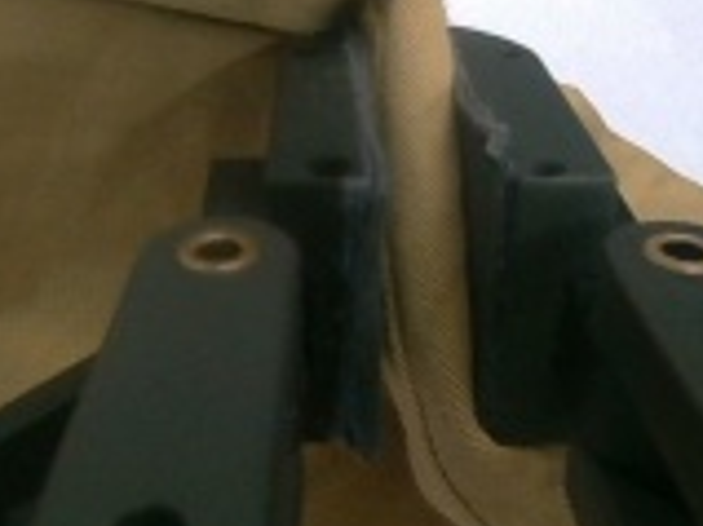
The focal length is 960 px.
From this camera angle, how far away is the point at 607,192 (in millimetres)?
89

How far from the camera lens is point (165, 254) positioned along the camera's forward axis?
0.262 ft

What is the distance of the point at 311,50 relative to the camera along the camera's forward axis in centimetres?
11.7

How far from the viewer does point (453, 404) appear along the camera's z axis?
0.100 m

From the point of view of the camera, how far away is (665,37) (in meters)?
0.280

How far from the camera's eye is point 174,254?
0.080 metres

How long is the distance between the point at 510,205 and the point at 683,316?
21 millimetres

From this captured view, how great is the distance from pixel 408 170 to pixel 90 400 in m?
0.048

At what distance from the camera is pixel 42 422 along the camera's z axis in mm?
74

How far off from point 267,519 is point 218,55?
9.0 cm

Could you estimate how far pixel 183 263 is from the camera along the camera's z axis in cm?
7.9

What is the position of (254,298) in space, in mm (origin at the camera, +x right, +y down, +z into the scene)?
(-8, 3, 75)

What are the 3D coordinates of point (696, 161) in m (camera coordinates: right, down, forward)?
(0.092, -0.027, 0.257)

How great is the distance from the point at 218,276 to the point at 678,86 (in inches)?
8.88

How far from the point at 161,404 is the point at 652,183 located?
0.204 meters

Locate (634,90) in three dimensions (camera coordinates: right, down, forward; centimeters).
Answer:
(7.8, -4.8, 26.4)

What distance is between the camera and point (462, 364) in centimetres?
9.9

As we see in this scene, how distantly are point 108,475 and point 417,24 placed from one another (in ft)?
0.221
